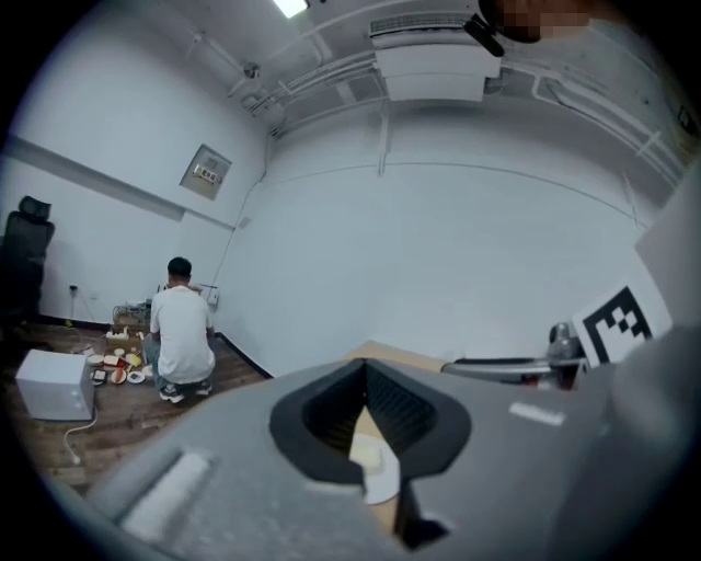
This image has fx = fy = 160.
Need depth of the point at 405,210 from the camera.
104cm
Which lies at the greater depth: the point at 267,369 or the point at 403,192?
the point at 267,369
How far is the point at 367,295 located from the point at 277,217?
119cm
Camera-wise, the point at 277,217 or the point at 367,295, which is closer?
the point at 367,295
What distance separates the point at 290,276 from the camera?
132cm
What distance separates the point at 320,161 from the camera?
141cm
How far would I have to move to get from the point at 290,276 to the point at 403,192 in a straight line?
108cm
